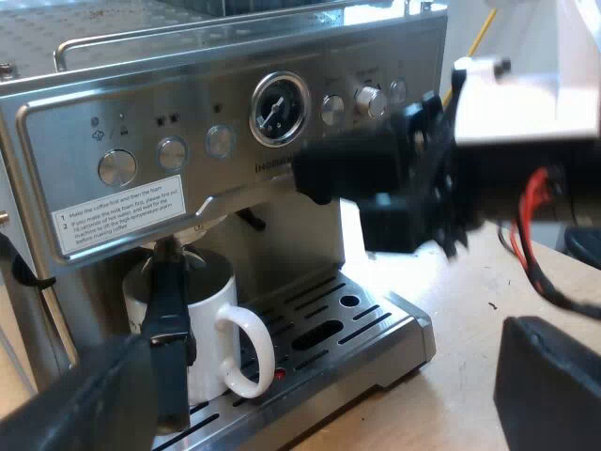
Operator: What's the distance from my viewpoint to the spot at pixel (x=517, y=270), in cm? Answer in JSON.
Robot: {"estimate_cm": 70.0}
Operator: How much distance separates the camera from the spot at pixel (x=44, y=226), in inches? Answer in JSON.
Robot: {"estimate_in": 10.8}
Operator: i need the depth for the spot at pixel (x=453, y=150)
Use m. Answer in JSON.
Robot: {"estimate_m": 0.227}
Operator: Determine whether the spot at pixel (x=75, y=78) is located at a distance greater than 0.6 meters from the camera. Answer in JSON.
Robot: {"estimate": false}
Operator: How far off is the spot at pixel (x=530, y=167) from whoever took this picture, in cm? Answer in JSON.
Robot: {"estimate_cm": 21.8}
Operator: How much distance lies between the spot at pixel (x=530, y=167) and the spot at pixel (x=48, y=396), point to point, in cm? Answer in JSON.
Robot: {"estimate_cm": 18.7}
